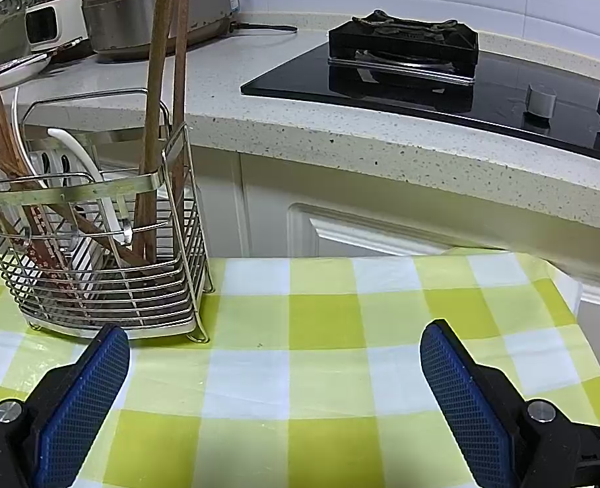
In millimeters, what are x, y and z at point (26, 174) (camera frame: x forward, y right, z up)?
(259, -210, 51)

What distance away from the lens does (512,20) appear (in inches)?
27.03

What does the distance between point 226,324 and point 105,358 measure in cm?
21.8

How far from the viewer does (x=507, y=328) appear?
11.81 inches

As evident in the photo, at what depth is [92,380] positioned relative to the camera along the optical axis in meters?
0.087

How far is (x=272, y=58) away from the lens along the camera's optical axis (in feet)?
1.996

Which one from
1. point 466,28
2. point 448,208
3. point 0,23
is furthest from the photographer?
point 0,23

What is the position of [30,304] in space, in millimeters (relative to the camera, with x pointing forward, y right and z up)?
(270, -213, -52)

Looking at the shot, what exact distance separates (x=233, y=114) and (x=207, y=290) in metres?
0.185

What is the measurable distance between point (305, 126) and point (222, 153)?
134 millimetres

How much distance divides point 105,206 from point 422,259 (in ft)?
0.909

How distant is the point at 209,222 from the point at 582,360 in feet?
1.518

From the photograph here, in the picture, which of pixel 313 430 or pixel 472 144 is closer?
pixel 313 430

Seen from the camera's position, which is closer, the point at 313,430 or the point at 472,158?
the point at 313,430

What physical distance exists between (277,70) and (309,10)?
0.465 meters

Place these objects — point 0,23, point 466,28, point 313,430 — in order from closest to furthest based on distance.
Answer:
point 313,430 < point 466,28 < point 0,23

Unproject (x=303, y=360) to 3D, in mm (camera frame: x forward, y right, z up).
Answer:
(285, 3, -83)

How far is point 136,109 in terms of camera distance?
440 millimetres

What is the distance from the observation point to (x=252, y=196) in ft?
1.586

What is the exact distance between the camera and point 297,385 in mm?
268

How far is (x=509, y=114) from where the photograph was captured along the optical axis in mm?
395

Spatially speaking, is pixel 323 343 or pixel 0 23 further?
pixel 0 23

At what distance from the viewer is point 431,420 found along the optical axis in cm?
24.2
